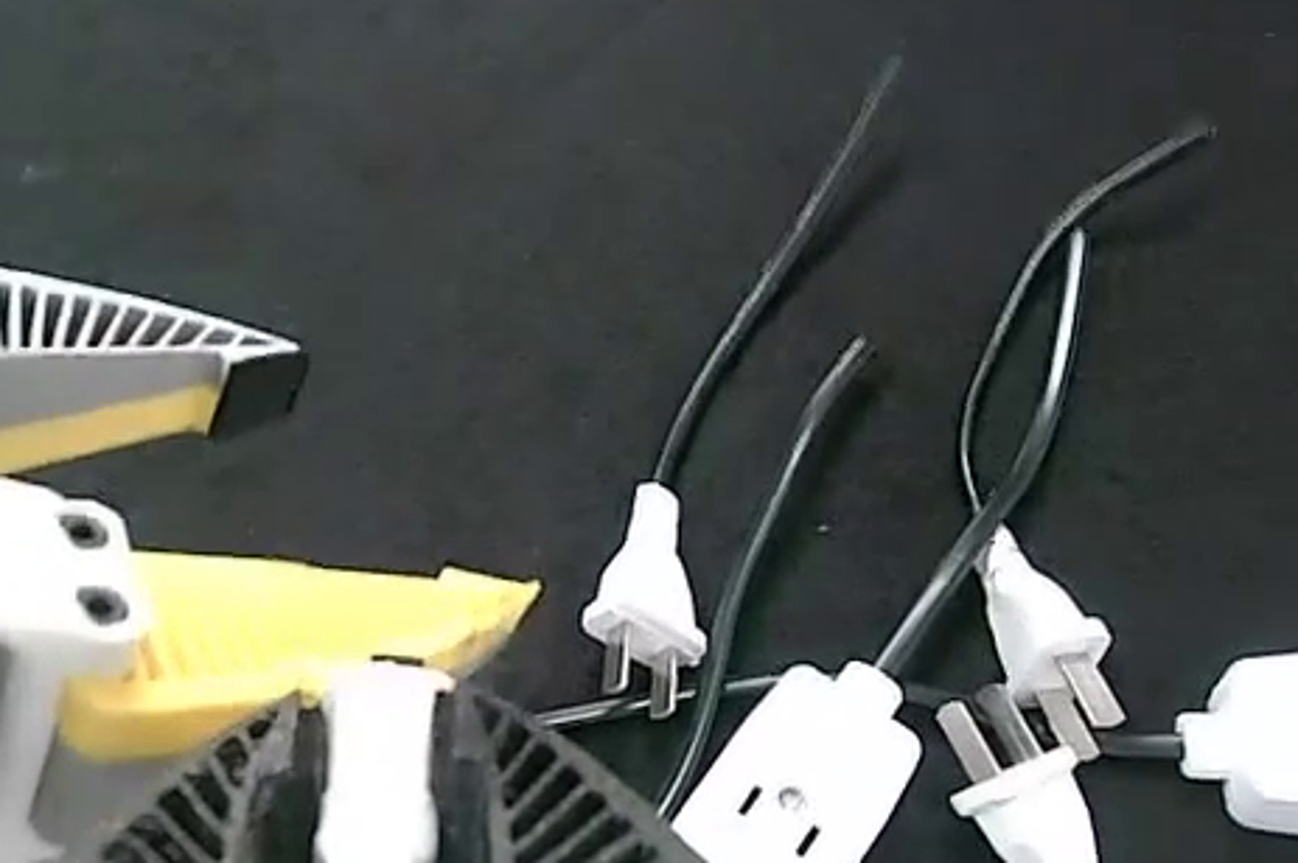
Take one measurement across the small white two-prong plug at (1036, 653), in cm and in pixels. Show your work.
Physical span ≈ 2.0 cm
Opposite edges: (1006, 684), (1080, 608)
Span in pixels = √((1080 - 1006)² + (684 - 608)²) = 106 px
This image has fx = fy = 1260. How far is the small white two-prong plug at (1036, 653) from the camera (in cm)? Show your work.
Depth = focal length × physical span / span in pixels = 1260 × 2.0 / 106 = 23.8 cm
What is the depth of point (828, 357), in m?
0.287
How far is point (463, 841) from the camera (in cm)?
11.9
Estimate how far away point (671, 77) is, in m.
0.320
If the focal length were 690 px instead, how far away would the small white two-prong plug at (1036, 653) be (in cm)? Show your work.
Depth = focal length × physical span / span in pixels = 690 × 2.0 / 106 = 13.0 cm
